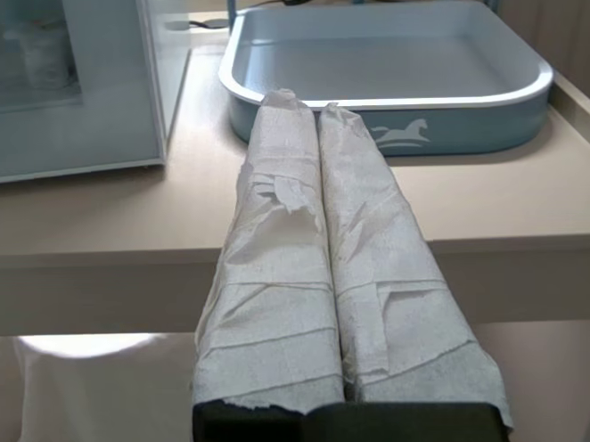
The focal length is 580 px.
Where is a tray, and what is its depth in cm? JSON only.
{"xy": [430, 67], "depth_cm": 74.5}
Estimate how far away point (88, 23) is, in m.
0.476
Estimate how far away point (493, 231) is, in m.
0.459
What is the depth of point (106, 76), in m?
0.498
